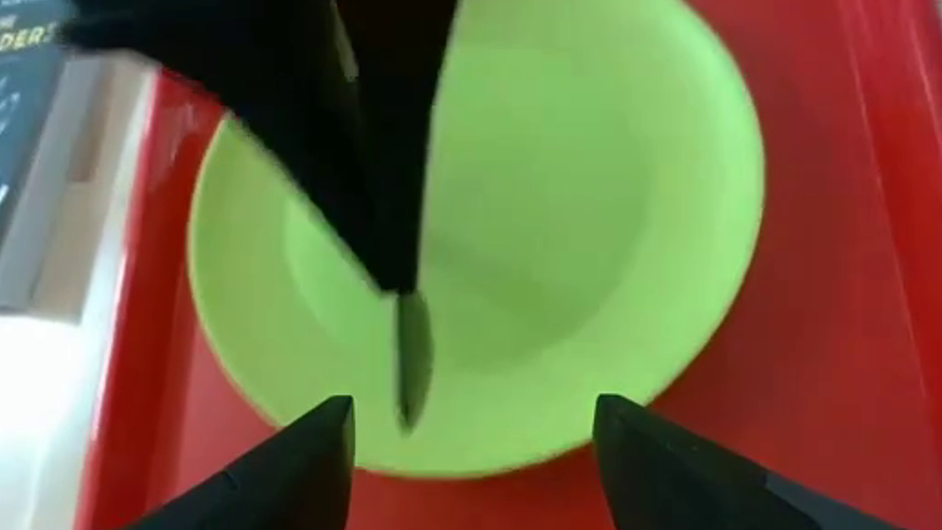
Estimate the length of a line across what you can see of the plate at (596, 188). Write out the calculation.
Actual size ≈ 23.8 cm
Opposite edges: (231, 376), (748, 95)
Size in pixels = √((748 − 231)² + (376 − 95)²) = 588 px
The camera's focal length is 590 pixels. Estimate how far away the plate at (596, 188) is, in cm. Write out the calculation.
Depth = focal length × actual size / size in pixels = 590 × 23.8 / 588 = 23.9 cm
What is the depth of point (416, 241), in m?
0.132
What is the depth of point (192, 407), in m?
0.286
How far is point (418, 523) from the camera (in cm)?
24.2
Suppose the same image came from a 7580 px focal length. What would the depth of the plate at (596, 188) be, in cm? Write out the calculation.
Depth = focal length × actual size / size in pixels = 7580 × 23.8 / 588 = 306.8 cm
